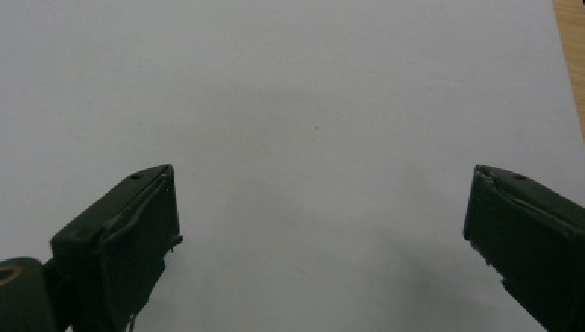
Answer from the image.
Input: Please compare the surface at (378, 138) and the surface at (62, 2) and say which is nearer to the camera.
Output: The surface at (378, 138) is closest.
Input: Please report the distance between the lens and the surface at (40, 181).
Output: The surface at (40, 181) sits about 0.124 metres away.
Input: Determine the distance from the surface at (40, 181) to the surface at (320, 117).
Output: That's roughly 0.114 metres.
Input: Can you estimate how far the surface at (378, 138) is from the surface at (405, 185)?
Output: The distance is about 0.024 metres.
Input: Determine whether the surface at (40, 96) is positioned at a distance of less than 0.24 metres from the camera. Reply YES or NO.
Output: YES
Input: Depth reading at the surface at (405, 185)?
Output: 0.133 metres from the camera.
Input: Depth of the surface at (331, 302) from the viewer?
Output: Estimated at 0.110 metres.
